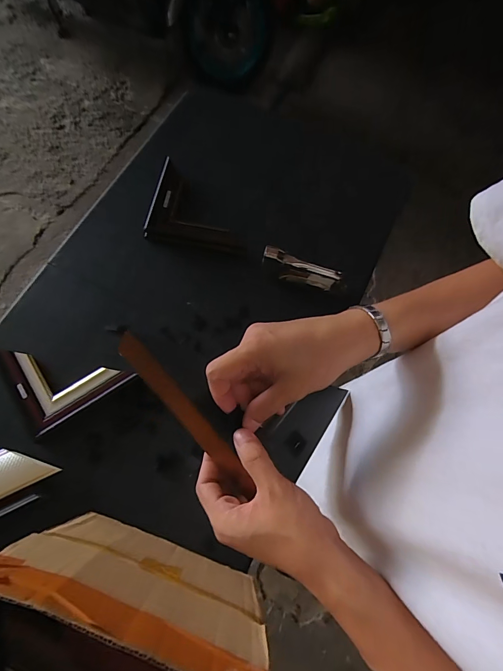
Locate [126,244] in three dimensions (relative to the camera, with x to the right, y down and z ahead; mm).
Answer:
(-257, -188, 712)

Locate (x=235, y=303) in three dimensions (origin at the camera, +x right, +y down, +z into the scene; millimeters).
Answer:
(-31, -65, 688)

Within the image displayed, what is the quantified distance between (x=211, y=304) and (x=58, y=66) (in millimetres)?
2096

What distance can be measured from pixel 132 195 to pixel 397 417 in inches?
27.27

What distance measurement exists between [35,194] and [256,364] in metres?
1.759

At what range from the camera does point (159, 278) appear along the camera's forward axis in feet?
2.261

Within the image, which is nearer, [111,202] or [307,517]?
[307,517]

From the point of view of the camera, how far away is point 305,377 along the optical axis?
0.929 ft

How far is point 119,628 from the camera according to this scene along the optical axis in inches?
11.34

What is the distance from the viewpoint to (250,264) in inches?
27.92

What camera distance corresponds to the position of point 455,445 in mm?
250

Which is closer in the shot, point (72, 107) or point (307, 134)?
point (307, 134)

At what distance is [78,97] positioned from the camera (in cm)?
180.4

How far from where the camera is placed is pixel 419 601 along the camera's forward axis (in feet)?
0.799

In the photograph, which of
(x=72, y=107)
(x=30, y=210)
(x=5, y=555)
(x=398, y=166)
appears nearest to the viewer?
(x=5, y=555)

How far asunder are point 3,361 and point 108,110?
1688 mm

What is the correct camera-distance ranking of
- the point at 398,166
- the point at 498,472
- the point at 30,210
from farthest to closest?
the point at 30,210
the point at 398,166
the point at 498,472

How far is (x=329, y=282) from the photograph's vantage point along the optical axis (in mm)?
657

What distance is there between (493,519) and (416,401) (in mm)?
121

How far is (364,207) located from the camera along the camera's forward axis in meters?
1.317

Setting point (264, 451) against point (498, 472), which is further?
point (264, 451)

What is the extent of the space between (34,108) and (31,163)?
0.364 meters

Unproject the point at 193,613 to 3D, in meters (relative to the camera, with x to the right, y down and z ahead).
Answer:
(-0.058, 0.277, 0.346)
